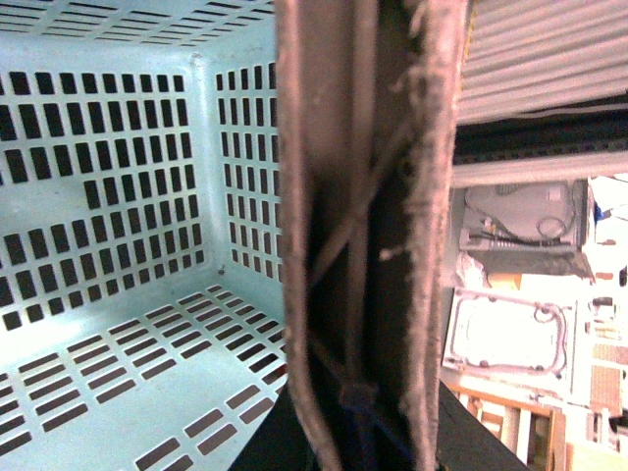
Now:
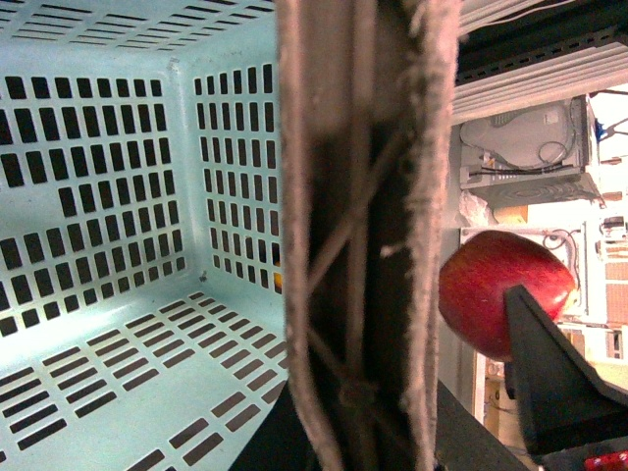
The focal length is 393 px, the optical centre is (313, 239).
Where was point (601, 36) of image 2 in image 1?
[615, 144]
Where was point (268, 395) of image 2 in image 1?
hidden
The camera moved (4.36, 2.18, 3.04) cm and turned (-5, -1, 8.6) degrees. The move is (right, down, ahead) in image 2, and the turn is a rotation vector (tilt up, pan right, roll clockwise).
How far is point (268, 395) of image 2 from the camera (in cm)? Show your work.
In image 1: hidden, so can't triangulate
Estimated depth: about 25.0 cm
